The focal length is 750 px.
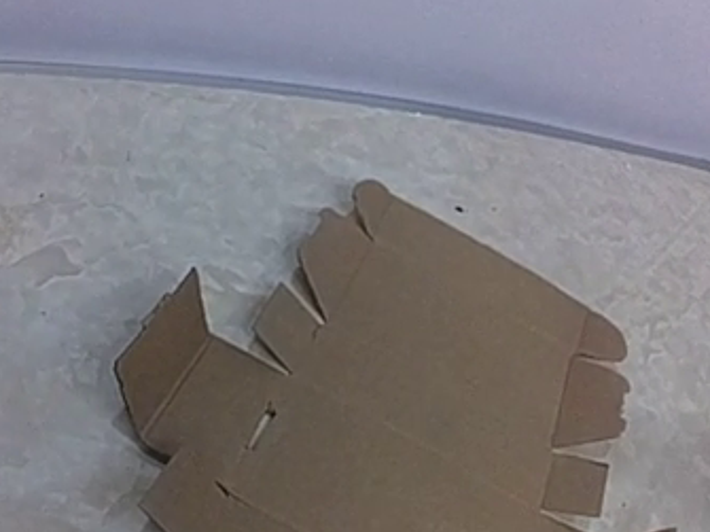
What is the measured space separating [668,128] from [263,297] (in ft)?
1.949

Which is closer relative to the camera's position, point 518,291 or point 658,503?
point 658,503

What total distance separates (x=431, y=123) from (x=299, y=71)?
12.8 cm

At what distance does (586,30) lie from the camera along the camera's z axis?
691mm

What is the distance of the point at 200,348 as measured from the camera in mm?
426

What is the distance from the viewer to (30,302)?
0.410 metres

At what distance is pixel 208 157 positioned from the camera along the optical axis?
541 millimetres

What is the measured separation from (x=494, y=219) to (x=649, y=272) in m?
0.166

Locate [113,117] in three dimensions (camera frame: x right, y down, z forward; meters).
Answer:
(-0.180, -0.113, 0.535)

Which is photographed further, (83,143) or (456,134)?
(456,134)

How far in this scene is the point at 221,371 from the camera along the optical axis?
16.66 inches

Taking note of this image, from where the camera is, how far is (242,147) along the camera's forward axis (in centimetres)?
56.2

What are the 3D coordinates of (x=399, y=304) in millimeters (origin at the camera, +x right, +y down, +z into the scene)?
(30, 26, 513)

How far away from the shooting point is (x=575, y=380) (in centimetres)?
52.1

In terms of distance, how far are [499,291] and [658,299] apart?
179mm

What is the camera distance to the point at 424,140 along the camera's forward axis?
2.145 feet

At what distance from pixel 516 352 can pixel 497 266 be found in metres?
0.080

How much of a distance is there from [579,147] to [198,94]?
0.400 meters

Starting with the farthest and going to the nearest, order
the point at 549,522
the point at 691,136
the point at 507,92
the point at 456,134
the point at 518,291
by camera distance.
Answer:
the point at 691,136 → the point at 507,92 → the point at 456,134 → the point at 518,291 → the point at 549,522

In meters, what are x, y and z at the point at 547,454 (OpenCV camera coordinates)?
(0.127, 0.122, 0.469)

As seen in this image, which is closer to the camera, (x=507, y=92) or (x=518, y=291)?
(x=518, y=291)

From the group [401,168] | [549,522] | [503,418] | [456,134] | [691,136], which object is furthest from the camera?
[691,136]

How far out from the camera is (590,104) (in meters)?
0.774
